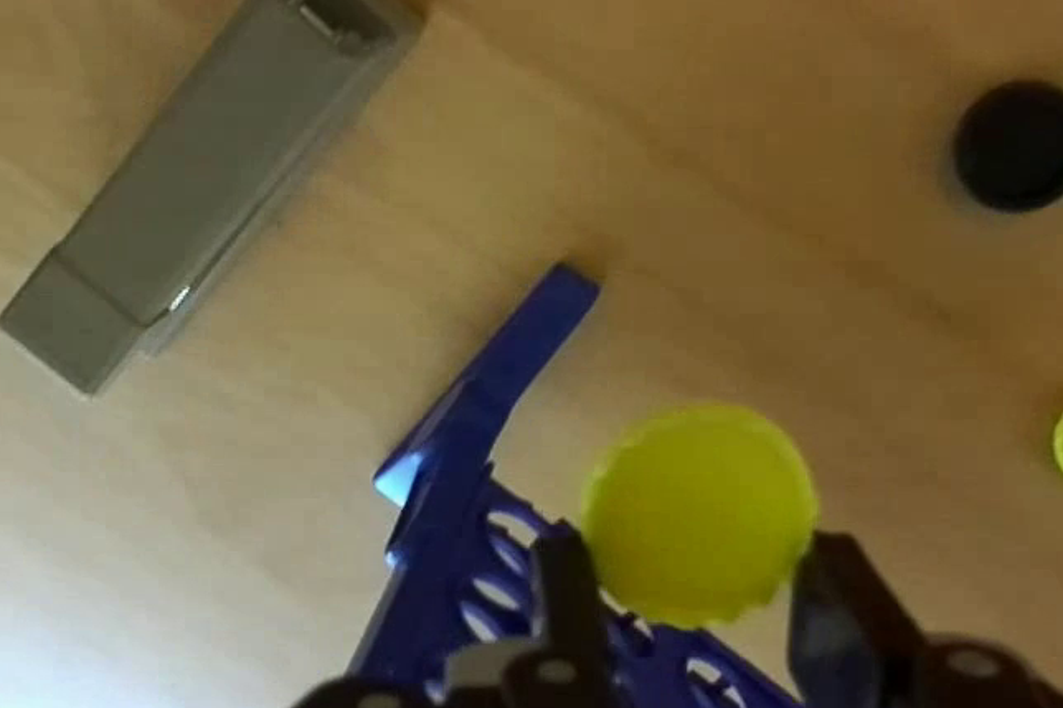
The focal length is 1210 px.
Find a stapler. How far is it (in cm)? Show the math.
Position in the image: (212, 165)
Edge pixels: (156, 117), (273, 209)
Apparent size = √((273 - 156)² + (209 - 117)²) = 149 px
Real size ≈ 3.8 cm
Depth = focal length × real size / apparent size = 1210 × 3.8 / 149 = 30.9 cm
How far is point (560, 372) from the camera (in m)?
0.368
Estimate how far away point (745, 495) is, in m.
0.161
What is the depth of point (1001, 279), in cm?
32.4
